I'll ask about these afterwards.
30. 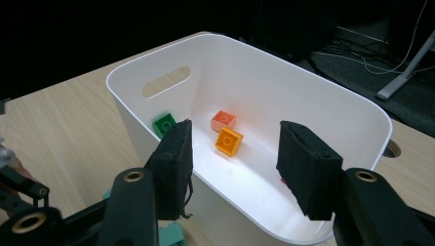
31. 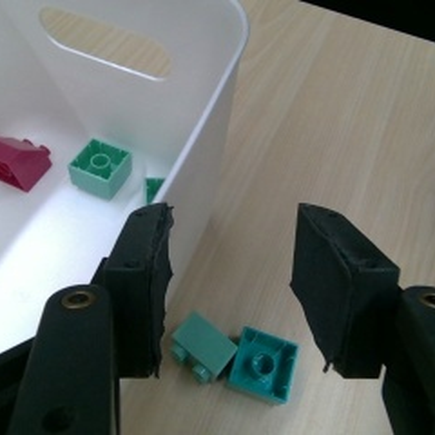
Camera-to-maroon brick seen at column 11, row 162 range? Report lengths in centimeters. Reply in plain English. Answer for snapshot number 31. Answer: Somewhere near 25.6 cm.
